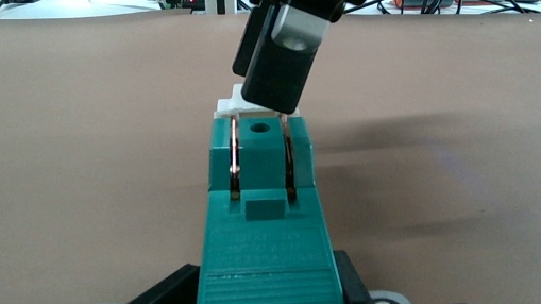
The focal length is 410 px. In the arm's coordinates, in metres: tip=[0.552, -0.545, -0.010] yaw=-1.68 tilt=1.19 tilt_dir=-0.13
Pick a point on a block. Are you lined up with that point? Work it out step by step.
Block: pixel (264, 239)
Going straight down, the gripper lands at: (265, 271)
Error right in the picture: about 0.000 m
Error up in the picture: about -0.019 m (as if seen from straight overhead; perspective puts the point's pixel above the landing spot)
Picture right, in the arm's axes = (cos(yaw), sin(yaw)) = (cos(-1.68), sin(-1.68)) = (-0.109, -0.994)
Picture up, in the arm's axes = (-sin(yaw), cos(yaw)) = (0.994, -0.109)
Move = error right * picture right + error up * picture up = 0.000 * (-0.109, -0.994) + (-0.019) * (0.994, -0.109) = (-0.019, 0.002) m
Target = tip + move = (0.552, -0.545) + (-0.019, 0.002) = (0.533, -0.543) m
Length of the move = sqrt((-0.019)^2 + 0.002^2) = 0.019 m
Lined up (within 0.02 m)? 0.019 < 0.02, so yes
